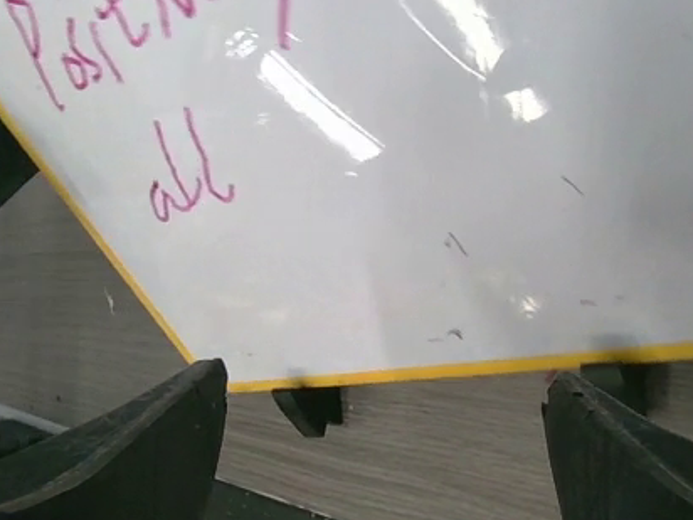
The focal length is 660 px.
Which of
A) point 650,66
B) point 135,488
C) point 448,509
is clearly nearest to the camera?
point 135,488

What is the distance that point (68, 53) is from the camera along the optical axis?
0.259 metres

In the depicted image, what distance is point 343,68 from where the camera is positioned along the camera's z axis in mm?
196

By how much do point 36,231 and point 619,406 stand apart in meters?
0.536

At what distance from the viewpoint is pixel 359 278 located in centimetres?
24.5

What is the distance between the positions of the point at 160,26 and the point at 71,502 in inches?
7.13

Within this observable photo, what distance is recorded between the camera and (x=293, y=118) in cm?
21.7

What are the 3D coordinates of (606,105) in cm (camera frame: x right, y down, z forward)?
(6.4, -3.8, 16.1)

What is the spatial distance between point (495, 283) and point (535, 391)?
0.062 meters

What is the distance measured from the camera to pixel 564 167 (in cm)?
17.7

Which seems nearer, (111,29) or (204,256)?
(111,29)

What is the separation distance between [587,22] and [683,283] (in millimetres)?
77

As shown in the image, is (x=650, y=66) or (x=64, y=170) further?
(x=64, y=170)

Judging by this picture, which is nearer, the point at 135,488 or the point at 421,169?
the point at 135,488

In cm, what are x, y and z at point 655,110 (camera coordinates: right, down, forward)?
(7.4, -3.6, 15.6)

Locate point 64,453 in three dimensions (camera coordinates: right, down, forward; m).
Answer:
(-0.040, 0.028, 0.095)

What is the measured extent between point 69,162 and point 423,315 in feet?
0.566

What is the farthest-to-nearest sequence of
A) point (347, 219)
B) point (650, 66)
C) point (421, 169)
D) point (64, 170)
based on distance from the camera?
point (64, 170)
point (347, 219)
point (421, 169)
point (650, 66)

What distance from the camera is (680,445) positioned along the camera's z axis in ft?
0.307

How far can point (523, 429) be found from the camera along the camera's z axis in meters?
0.252

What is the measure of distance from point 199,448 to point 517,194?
11.3cm

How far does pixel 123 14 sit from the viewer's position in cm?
23.2

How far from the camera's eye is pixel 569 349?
0.212 meters
